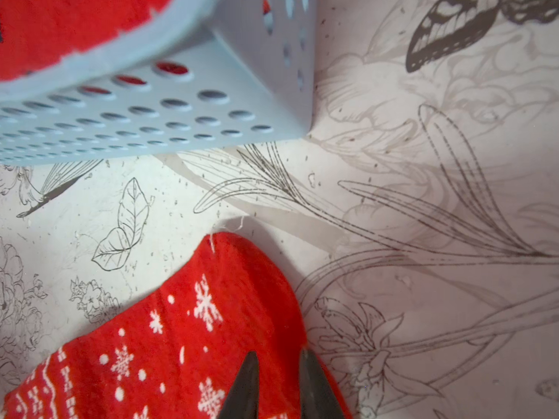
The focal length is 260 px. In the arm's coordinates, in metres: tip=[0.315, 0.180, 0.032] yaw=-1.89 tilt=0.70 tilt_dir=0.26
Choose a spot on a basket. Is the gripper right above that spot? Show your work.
Basket: pixel (156, 114)
Spot straight below the gripper: (291, 355)
Error right in the picture ≈ -0.036 m
Error up in the picture ≈ 0.085 m
Picture right, in the arm's axes = (cos(yaw), sin(yaw)) = (cos(-1.89), sin(-1.89)) = (-0.314, -0.949)
Picture up, in the arm's axes = (-sin(yaw), cos(yaw)) = (0.949, -0.314)
Move = error right × picture right + error up × picture up = -0.036 × (-0.314, -0.949) + 0.085 × (0.949, -0.314) = (0.092, 0.007) m
New position = tip + move = (0.315, 0.180) + (0.092, 0.007) = (0.407, 0.187) m
Length of the move = √(0.092² + 0.007²) = 0.092 m
Lined up (within 0.02 m)? 0.092 ≥ 0.02, so no
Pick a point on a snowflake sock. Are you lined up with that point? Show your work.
Snowflake sock: pixel (175, 352)
Spot straight below the gripper: (291, 355)
Error right in the picture ≈ -0.065 m
Error up in the picture ≈ -0.009 m
Picture right, in the arm's axes = (cos(yaw), sin(yaw)) = (cos(-1.89), sin(-1.89)) = (-0.314, -0.949)
Picture up, in the arm's axes = (-sin(yaw), cos(yaw)) = (0.949, -0.314)
Move = error right × picture right + error up × picture up = -0.065 × (-0.314, -0.949) + (-0.009) × (0.949, -0.314) = (0.012, 0.065) m
New position = tip + move = (0.315, 0.180) + (0.012, 0.065) = (0.327, 0.245) m
Length of the move = √(0.012² + 0.065²) = 0.066 m
Lined up (within 0.02 m)? 0.066 ≥ 0.02, so no
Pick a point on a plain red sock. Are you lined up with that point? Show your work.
Plain red sock: pixel (57, 27)
Spot straight below the gripper: (291, 355)
Error right in the picture ≈ -0.118 m
Error up in the picture ≈ 0.149 m
Picture right, in the arm's axes = (cos(yaw), sin(yaw)) = (cos(-1.89), sin(-1.89)) = (-0.314, -0.949)
Picture up, in the arm's axes = (-sin(yaw), cos(yaw)) = (0.949, -0.314)
Move = error right × picture right + error up × picture up = -0.118 × (-0.314, -0.949) + 0.149 × (0.949, -0.314) = (0.178, 0.065) m
New position = tip + move = (0.315, 0.180) + (0.178, 0.065) = (0.493, 0.245) m
Length of the move = √(0.178² + 0.065²) = 0.189 m
Lined up (within 0.02 m)? 0.189 ≥ 0.02, so no
